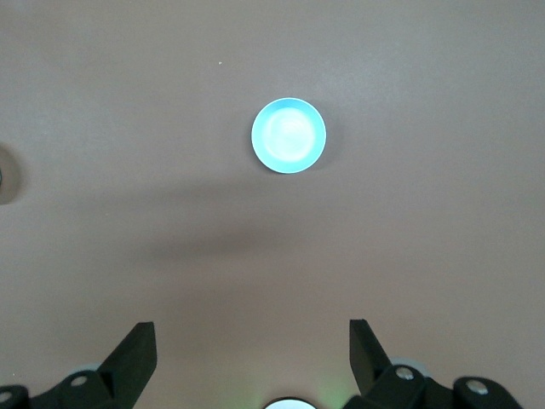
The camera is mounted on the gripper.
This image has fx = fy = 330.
Prompt: I need to know: is point (435, 84) nearer the camera than point (103, 279) is?
Response: yep

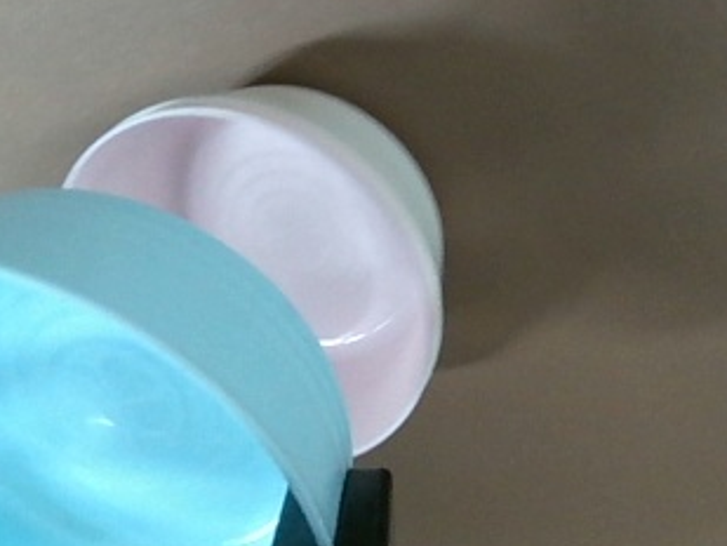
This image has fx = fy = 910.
Prompt: I need to know: is point (638, 88) nearer the camera than point (389, 495) is?
Response: nope

